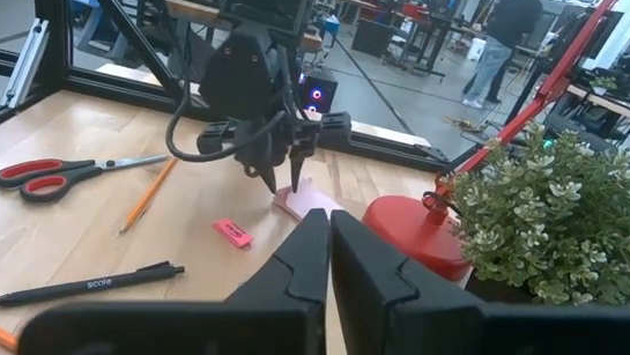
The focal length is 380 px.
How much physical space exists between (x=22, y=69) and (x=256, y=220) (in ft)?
1.390

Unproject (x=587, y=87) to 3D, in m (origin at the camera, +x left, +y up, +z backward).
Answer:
(-2.321, 0.771, -3.321)

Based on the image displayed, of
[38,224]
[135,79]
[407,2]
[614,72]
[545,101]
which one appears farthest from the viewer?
[407,2]

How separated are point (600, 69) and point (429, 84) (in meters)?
1.690

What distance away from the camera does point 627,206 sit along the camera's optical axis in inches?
11.51

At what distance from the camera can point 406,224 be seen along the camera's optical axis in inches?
19.18

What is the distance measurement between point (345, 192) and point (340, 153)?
0.459 feet

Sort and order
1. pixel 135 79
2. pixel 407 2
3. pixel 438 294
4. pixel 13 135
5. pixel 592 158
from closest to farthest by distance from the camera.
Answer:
pixel 438 294 → pixel 592 158 → pixel 13 135 → pixel 135 79 → pixel 407 2

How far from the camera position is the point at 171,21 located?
1.703 meters

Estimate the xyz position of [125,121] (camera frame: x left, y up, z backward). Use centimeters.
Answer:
(29.8, 8.7, -57.0)

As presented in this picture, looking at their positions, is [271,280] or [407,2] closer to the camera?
[271,280]

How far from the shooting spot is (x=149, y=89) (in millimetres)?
654

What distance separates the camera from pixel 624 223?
0.291 metres

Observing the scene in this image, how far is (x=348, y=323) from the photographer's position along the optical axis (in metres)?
0.088

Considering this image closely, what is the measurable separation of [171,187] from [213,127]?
9.1 cm

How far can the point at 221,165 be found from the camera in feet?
1.772

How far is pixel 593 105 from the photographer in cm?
337.7

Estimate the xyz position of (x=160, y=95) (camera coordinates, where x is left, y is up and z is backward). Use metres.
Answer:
(0.275, 0.146, -0.649)

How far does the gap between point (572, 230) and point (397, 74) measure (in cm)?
476.1

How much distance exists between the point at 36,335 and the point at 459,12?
17.385 feet

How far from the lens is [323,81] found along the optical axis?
2.623 m

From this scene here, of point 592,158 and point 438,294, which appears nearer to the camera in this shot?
point 438,294
